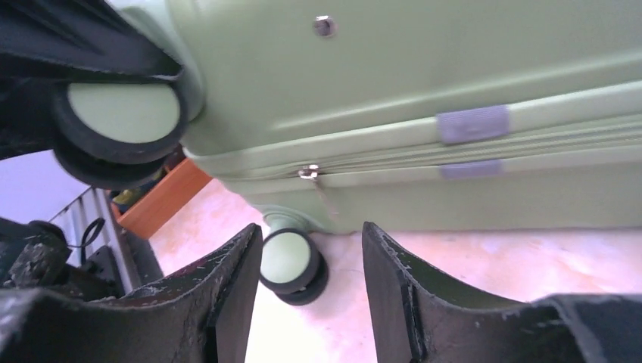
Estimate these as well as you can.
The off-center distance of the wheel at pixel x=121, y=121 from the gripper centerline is 87 millimeters to the left.
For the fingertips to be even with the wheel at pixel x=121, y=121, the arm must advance 36 millimeters.
